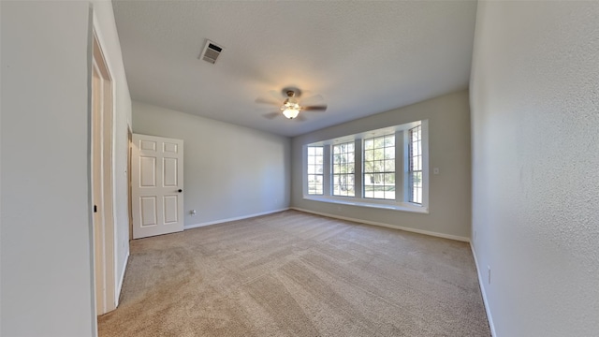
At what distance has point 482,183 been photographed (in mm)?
1955

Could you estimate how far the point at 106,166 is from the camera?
1656 millimetres

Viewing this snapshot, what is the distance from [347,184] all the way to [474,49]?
3.66m

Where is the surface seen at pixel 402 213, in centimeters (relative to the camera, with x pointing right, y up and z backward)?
(204, -89, -382)

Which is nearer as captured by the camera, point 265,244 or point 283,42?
point 283,42

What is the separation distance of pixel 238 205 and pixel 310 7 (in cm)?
433

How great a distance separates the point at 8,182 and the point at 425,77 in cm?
355

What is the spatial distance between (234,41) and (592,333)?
2.64m

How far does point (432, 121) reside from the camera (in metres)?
3.44

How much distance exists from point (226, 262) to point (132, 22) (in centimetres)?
269

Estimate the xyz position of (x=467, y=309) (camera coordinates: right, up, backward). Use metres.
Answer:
(1.39, -1.17, -1.61)

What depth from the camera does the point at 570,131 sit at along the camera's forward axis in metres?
0.55

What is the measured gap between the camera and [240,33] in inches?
73.3

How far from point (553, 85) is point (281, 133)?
5.35 metres

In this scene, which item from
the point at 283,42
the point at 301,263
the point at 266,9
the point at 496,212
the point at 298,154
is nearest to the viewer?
the point at 496,212

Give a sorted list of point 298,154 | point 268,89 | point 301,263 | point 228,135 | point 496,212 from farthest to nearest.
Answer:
point 298,154
point 228,135
point 268,89
point 301,263
point 496,212

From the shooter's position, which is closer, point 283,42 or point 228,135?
point 283,42

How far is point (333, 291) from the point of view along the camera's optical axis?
6.07 ft

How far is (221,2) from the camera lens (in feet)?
5.14

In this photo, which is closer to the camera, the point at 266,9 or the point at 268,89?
the point at 266,9

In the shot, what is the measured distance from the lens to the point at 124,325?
1480 mm

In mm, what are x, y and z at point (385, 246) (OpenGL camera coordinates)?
(1309, -1194, -2961)

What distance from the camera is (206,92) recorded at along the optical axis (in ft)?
10.1
